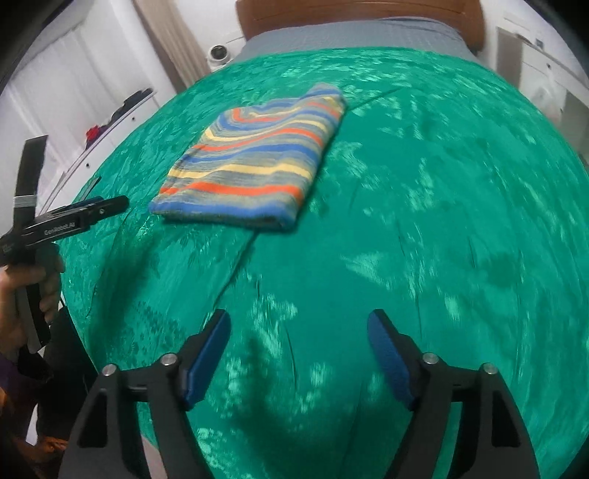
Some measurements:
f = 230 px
<question>What's the spatial distance between point 139,120 and point 288,148? [millimetres] Leave out the unit.</question>
<answer>2161</answer>
<question>What's the spatial distance between point 143,155 and point 395,147? [millimetres] Leave out the unit.</question>
<answer>533</answer>
<question>What's the spatial distance between point 117,199 and point 119,303? [millimetres] Leave out the unit.</question>
<answer>118</answer>
<question>How far does point 119,303 lie from the point of view of this shot? [millimetres] Leave out the unit.</question>
<answer>197</answer>
